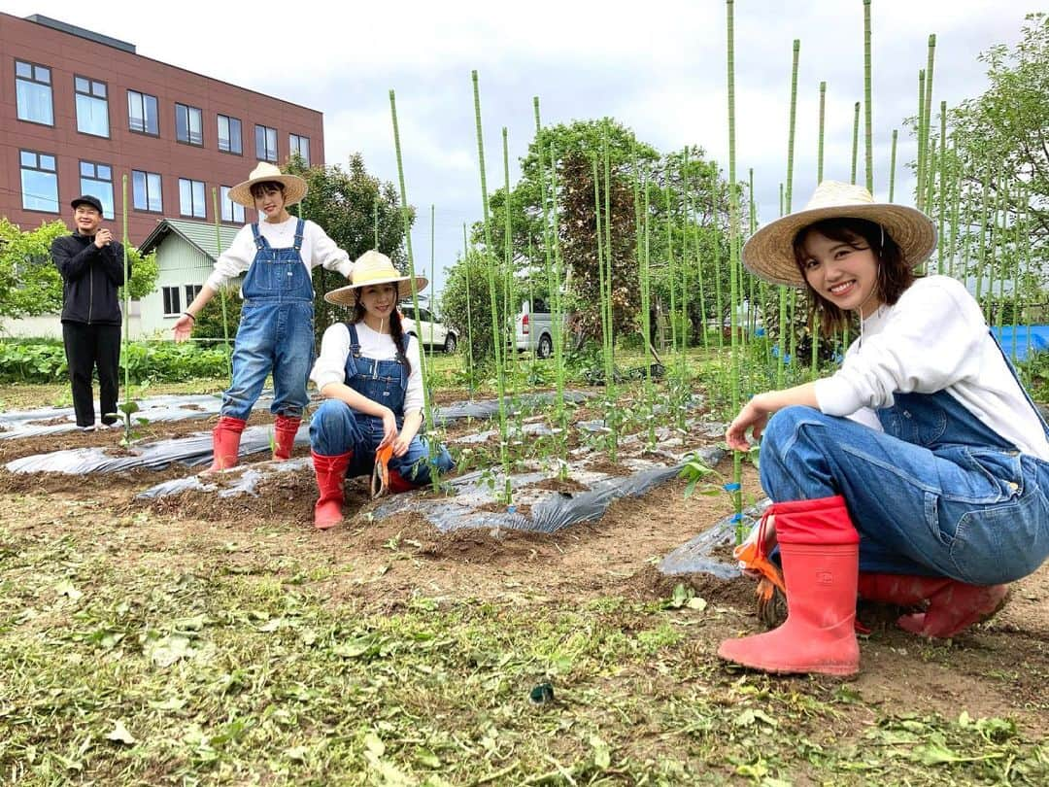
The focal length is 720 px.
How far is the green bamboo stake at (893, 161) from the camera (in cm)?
254.3
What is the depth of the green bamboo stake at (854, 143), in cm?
230.8
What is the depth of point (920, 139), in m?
1.99
